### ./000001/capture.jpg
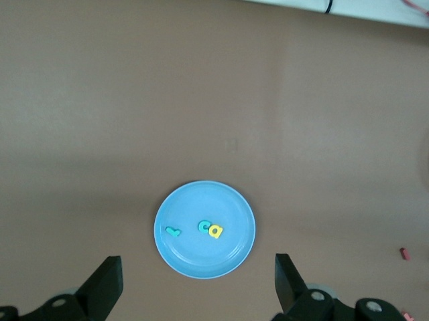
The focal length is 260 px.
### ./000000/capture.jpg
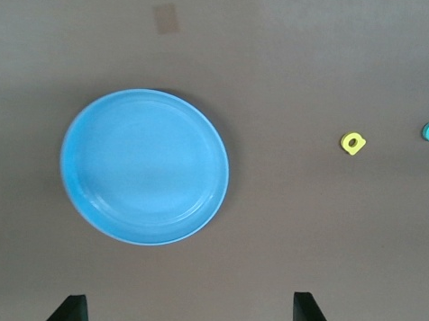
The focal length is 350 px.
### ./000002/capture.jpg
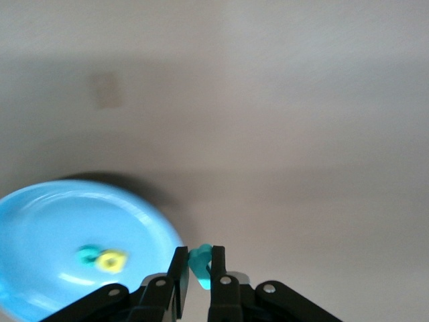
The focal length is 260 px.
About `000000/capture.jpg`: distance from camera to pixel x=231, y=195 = 45 centimetres.
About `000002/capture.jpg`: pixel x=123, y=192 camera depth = 24 centimetres.
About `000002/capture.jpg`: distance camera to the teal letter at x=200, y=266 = 15 centimetres.
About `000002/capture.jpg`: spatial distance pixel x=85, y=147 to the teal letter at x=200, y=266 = 16 centimetres.
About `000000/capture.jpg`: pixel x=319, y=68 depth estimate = 40 centimetres.
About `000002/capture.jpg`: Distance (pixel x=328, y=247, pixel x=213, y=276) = 22 centimetres.
